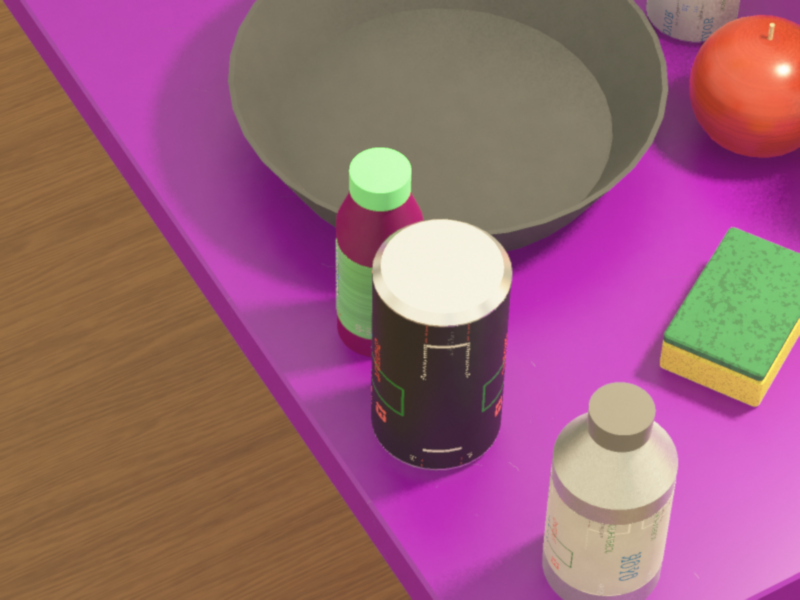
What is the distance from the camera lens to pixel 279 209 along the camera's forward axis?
1.39 meters

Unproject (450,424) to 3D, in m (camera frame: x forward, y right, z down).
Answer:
(1.247, 0.025, 0.061)

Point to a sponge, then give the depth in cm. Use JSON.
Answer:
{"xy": [737, 318], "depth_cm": 131.0}

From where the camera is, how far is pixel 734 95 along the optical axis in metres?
1.37

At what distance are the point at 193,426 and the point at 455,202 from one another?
33.43 inches

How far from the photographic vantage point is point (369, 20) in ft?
4.86

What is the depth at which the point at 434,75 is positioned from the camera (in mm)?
1452

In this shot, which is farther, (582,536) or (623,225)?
(623,225)

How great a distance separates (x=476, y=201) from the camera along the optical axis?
139.1cm

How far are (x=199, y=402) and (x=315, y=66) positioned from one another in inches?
31.51

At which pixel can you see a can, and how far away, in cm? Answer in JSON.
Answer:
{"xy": [439, 343], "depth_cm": 119.8}

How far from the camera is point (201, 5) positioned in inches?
58.73

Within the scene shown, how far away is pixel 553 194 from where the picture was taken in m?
1.40

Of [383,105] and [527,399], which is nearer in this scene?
[527,399]

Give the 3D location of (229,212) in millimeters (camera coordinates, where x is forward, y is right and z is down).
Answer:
(1389, -93, -48)

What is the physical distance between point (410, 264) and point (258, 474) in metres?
0.98

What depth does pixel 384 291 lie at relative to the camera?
119.7 centimetres

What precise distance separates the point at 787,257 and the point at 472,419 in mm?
205

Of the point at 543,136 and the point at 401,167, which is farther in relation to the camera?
the point at 543,136
